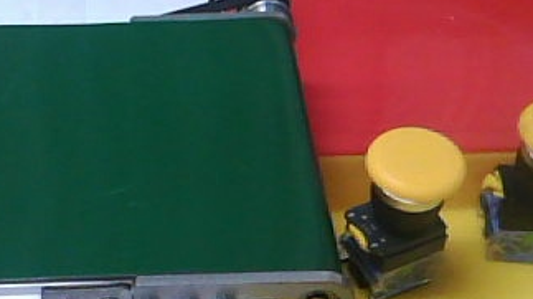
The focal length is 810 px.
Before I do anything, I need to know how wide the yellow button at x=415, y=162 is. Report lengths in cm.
Roughly 3.7 cm.
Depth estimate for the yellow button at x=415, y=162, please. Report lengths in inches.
Roughly 12.5 in from the viewpoint.
